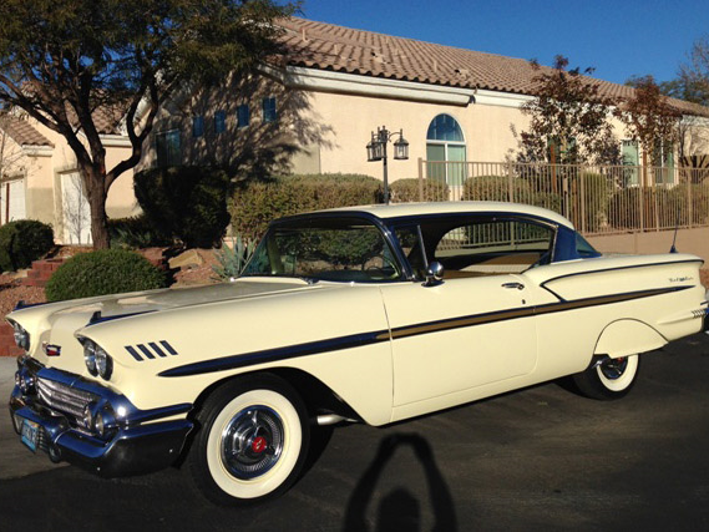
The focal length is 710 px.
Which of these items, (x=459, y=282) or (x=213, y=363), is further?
(x=459, y=282)

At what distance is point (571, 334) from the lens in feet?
16.6

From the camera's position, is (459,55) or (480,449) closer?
(480,449)

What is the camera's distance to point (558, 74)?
55.6 feet

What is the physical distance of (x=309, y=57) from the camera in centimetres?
1380

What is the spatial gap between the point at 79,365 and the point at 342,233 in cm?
188

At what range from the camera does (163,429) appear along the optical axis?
339 centimetres

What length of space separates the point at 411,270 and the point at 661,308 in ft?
7.76

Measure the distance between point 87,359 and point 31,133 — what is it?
18.8m

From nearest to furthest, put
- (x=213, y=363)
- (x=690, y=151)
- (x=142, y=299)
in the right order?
(x=213, y=363), (x=142, y=299), (x=690, y=151)

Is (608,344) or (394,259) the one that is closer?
(394,259)

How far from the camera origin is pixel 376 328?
411cm

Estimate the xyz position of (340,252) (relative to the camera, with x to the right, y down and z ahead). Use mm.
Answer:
(-91, -90, 4694)

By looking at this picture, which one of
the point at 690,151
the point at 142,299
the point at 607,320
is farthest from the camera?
the point at 690,151

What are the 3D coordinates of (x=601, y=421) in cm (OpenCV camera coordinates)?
(181, 114, 526)

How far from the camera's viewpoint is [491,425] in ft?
17.2

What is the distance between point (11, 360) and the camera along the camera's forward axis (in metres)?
7.68

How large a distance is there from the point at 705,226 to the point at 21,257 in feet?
47.3

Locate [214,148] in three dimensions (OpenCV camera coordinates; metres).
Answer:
(-3.02, -2.53, 15.33)

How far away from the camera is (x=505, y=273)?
18.3 feet

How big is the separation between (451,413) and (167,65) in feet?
23.3

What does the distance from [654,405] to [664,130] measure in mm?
14574

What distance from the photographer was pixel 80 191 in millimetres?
18698
